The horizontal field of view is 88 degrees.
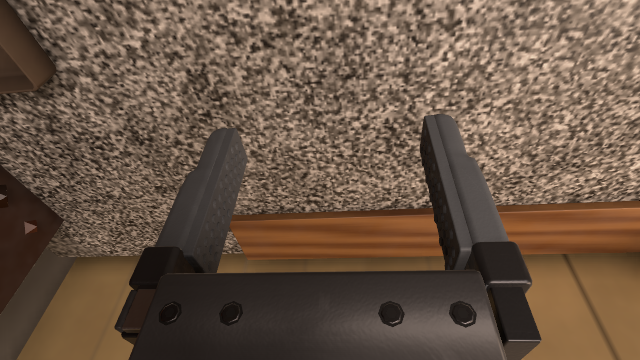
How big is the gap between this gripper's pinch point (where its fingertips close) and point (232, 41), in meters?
0.27

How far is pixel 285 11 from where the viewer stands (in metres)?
0.32

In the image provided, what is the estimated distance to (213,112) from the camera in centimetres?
41.6

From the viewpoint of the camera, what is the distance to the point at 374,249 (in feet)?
2.00

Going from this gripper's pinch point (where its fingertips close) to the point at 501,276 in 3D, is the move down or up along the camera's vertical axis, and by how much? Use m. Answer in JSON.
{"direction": "down", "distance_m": 0.038}

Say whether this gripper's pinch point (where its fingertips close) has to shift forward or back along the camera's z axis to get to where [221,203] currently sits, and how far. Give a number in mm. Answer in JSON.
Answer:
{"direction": "back", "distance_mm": 19}

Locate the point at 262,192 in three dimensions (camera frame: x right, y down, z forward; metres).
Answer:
(-0.090, 0.020, 0.526)

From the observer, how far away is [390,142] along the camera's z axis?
439 mm

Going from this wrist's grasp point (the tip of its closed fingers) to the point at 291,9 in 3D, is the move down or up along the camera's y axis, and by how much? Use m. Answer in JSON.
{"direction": "up", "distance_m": 0.147}

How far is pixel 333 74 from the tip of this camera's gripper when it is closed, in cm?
26.1

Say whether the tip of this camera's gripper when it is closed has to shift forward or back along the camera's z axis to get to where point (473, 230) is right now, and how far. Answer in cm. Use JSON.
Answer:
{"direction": "back", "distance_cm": 4.5}

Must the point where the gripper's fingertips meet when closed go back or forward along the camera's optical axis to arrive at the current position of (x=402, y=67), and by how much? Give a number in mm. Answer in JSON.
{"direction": "forward", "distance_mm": 231}

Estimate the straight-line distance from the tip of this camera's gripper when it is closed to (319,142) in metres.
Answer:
0.32

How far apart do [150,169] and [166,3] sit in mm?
256

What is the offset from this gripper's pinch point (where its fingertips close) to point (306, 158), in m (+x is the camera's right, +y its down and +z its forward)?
(-0.022, -0.014, 0.338)

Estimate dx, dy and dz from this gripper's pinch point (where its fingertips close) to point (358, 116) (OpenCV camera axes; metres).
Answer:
(0.044, -0.062, 0.281)

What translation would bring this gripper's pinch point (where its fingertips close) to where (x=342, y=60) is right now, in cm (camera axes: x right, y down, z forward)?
(2.0, -11.1, 22.8)

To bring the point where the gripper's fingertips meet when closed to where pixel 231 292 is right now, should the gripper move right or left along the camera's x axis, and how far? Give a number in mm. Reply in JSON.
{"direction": "left", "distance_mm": 22}

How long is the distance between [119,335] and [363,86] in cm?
61.1
